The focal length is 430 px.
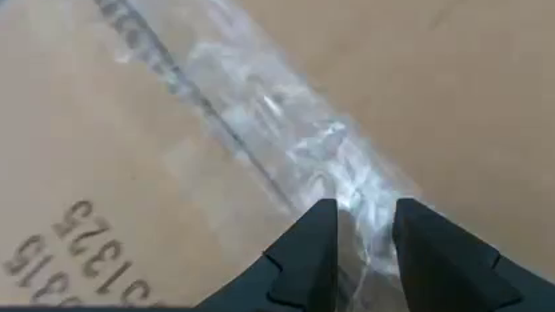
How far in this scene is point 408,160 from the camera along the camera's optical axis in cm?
12.3

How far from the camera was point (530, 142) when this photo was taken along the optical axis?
11.7 cm

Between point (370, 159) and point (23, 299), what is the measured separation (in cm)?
12.0

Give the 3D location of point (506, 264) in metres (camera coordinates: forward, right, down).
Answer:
(0.066, 0.037, 0.018)

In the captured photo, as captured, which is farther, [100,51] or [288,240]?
[100,51]

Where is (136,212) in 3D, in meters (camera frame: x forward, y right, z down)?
(0.145, -0.044, 0.018)

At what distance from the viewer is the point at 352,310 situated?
0.110 meters

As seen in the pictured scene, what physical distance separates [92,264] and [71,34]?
0.083 meters

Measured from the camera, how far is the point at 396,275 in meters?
0.110

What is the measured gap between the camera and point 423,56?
0.434 ft

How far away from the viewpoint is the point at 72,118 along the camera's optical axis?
16.0 cm

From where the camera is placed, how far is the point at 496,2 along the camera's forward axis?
13.0cm

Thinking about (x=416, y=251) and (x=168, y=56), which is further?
(x=168, y=56)

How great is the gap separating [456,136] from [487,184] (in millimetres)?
17

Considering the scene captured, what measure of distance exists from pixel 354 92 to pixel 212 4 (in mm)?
60

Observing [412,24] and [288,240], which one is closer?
[288,240]

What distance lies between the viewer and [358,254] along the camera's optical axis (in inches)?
4.45

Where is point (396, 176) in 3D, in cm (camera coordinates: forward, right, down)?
(12.1, 3.4, 0.6)

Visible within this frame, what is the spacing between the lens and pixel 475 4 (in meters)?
0.132

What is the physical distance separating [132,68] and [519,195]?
131mm

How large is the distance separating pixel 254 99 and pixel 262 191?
0.098 ft
